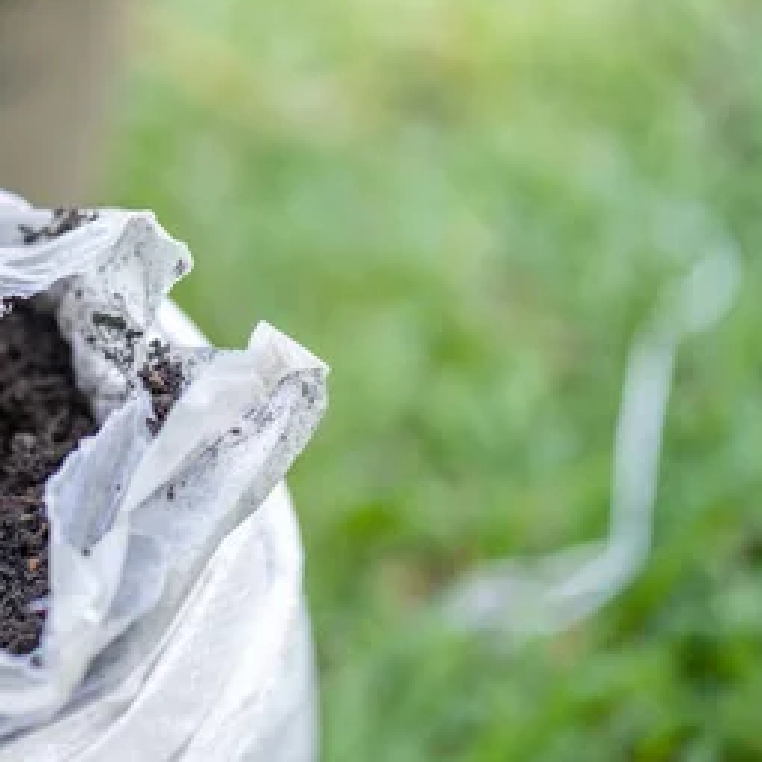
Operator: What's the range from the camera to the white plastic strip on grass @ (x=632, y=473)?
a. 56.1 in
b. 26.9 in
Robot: a. 56.1 in
